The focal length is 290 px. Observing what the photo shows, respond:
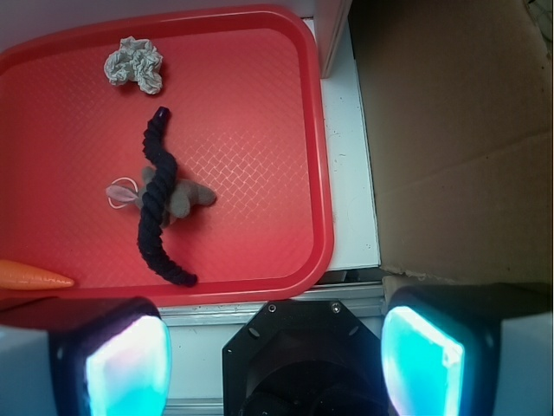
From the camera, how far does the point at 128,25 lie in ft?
1.016

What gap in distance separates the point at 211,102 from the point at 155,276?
19.4 centimetres

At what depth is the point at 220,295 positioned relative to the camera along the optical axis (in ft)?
0.921

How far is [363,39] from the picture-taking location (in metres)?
0.287

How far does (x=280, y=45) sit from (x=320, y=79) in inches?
2.46

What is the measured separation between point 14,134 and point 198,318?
30.8 centimetres

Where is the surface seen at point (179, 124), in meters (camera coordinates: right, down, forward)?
(-0.091, -0.095, 0.307)

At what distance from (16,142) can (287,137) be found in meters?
0.319

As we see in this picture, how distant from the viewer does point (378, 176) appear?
28.8 centimetres

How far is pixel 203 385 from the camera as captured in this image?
11.20 inches

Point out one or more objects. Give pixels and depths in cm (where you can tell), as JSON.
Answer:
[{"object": "rope", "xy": [157, 204]}, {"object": "mouse", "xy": [183, 198], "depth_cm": 24.9}]

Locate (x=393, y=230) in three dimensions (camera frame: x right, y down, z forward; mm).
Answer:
(122, 18, 266)

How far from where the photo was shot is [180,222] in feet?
0.979

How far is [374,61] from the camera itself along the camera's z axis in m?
0.266

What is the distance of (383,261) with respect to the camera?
291mm
